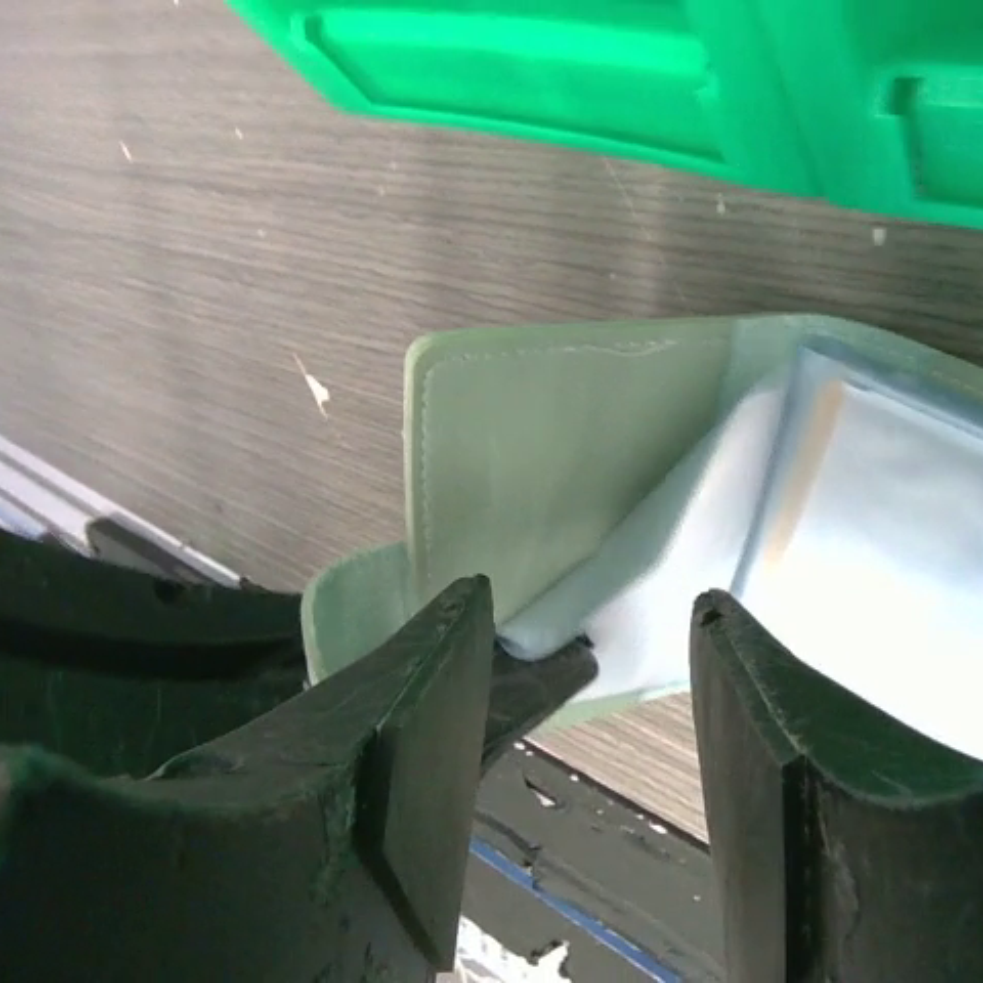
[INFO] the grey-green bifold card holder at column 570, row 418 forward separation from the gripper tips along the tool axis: 1 in
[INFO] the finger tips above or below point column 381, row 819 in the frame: above
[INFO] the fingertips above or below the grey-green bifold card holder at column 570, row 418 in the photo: below
